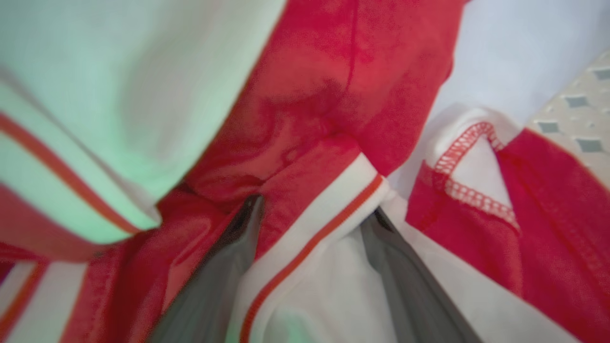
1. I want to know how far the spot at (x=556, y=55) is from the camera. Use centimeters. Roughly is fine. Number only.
16
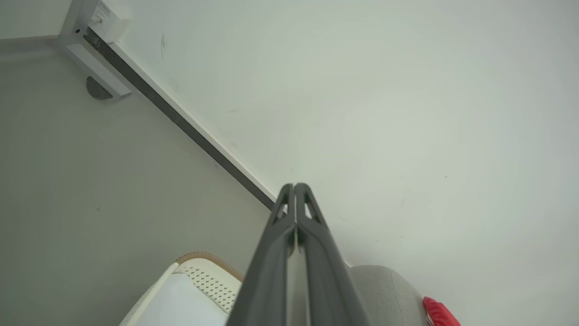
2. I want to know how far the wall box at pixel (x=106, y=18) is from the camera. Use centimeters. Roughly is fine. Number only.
55
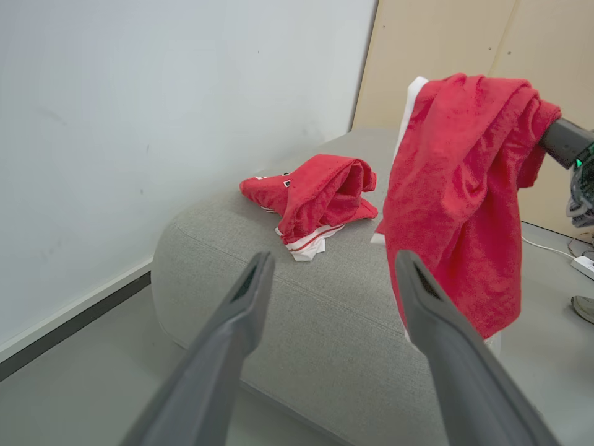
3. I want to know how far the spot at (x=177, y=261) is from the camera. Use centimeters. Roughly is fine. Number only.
49
